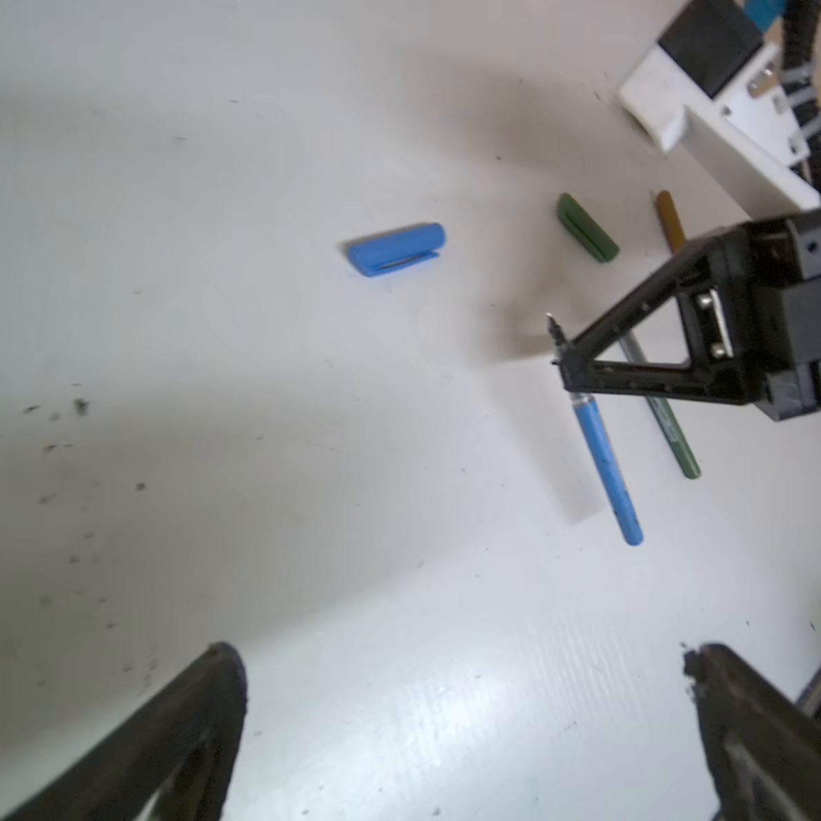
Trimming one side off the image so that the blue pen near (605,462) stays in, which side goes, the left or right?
Left
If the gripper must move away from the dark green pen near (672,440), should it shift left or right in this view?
Left
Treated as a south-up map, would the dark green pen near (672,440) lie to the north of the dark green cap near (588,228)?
Yes
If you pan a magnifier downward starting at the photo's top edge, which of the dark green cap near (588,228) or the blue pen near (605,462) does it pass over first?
The dark green cap
